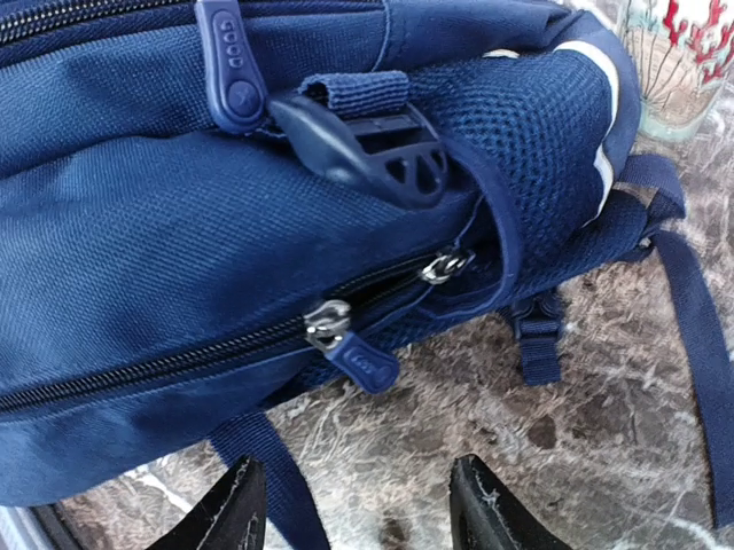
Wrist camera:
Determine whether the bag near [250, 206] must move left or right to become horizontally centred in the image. right
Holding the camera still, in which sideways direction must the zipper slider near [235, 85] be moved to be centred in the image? right
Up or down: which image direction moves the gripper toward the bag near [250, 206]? up
